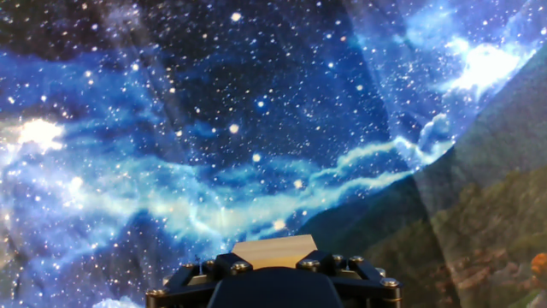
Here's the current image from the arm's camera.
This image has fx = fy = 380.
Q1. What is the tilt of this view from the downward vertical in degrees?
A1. Roughly 4°.

